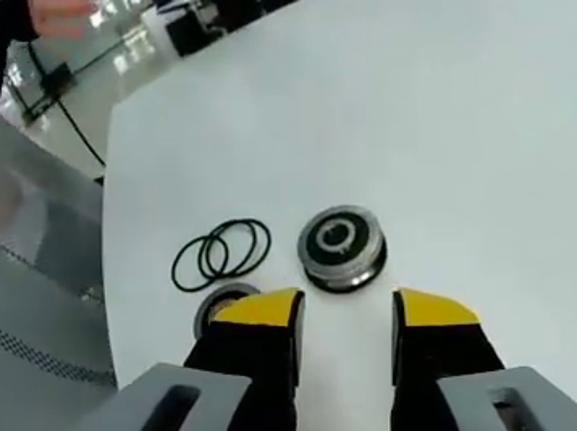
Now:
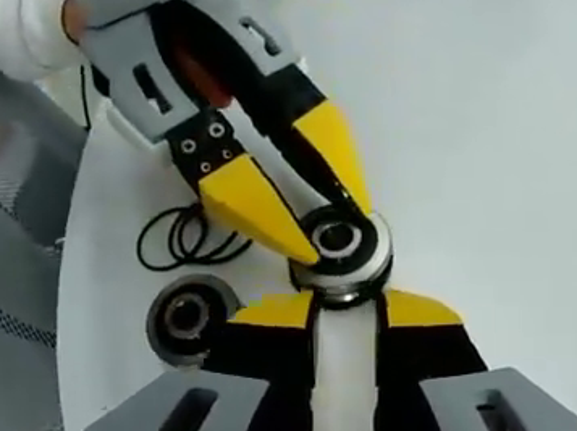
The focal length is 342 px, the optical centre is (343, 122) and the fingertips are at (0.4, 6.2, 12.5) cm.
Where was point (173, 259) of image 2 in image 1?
[205, 278]
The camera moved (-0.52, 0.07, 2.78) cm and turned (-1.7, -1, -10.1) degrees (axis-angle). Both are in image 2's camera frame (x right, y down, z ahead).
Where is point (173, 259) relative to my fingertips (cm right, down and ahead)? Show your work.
Same point in image 1: (205, 278)
Lens distortion: large, but it mostly cancels out here
Corrected for the turn = (205, 278) rotated by (1.7, 1, 10.1) degrees = (190, 239)
Shift in y = 239 - 259 = -20 px
Pixels from centre = 239 - 122 = 117 px
Depth = (focal length * move down - pixels from centre * move ahead) / shift = (342 * 0.07 - 117 * 2.78) / (-20) = (23.94 - 325.26) / (-20) = -301.32 / (-20) = 15.1 cm
Right of the camera ≈ -8.8 cm
Down from the camera ≈ 7.1 cm
Offset = (right, down, depth) - fingertips = (-8.8, 7.1, 15.1) - (0.4, 6.2, 12.5) = (-9.2, 0.9, 2.6) cm
Would the fingertips close on that exact spot? no
